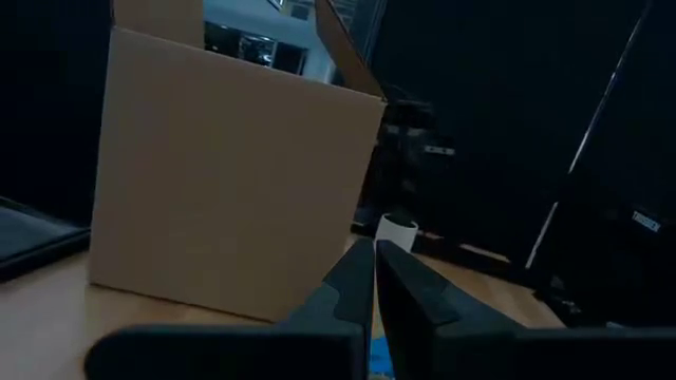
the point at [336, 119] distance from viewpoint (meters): 0.30
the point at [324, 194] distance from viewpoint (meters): 0.32
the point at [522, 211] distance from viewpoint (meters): 0.81
